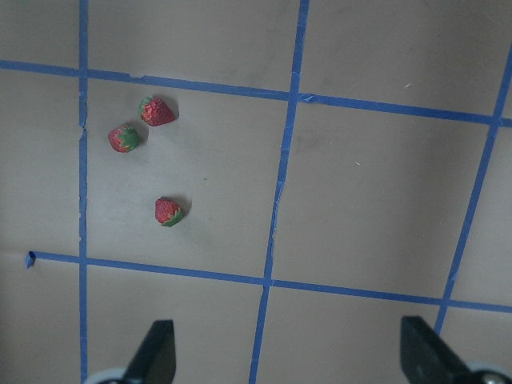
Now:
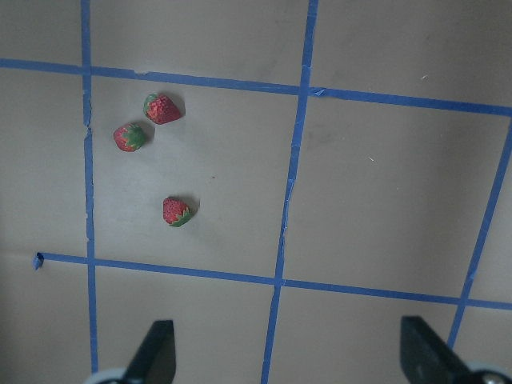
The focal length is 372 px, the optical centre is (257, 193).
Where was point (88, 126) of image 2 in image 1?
[83, 127]
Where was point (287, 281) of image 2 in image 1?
[276, 281]
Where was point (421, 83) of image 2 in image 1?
[404, 91]
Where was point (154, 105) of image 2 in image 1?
[149, 107]
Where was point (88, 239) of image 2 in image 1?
[80, 238]
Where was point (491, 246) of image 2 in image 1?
[471, 248]
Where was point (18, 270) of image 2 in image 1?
[9, 268]
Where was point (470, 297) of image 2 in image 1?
[451, 298]
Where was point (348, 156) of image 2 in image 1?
[335, 160]
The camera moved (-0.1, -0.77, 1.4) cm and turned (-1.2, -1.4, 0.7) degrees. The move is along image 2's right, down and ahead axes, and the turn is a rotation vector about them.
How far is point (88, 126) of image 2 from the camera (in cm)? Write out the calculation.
Same point in image 1: (83, 127)
Lens distortion: small
Corrected for the turn = (83, 127) rotated by (1.2, 1.4, -0.7) degrees = (92, 122)
Parallax in x = 92 - 88 = 4 px, too small to triangulate
Estimated depth ≈ 43.2 cm
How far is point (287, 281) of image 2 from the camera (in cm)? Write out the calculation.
Same point in image 1: (276, 281)
Lens distortion: small
Corrected for the turn = (276, 281) rotated by (1.2, 1.4, -0.7) degrees = (286, 273)
Parallax in y = 273 - 281 = -8 px, too small to triangulate
Estimated depth ≈ 47.4 cm
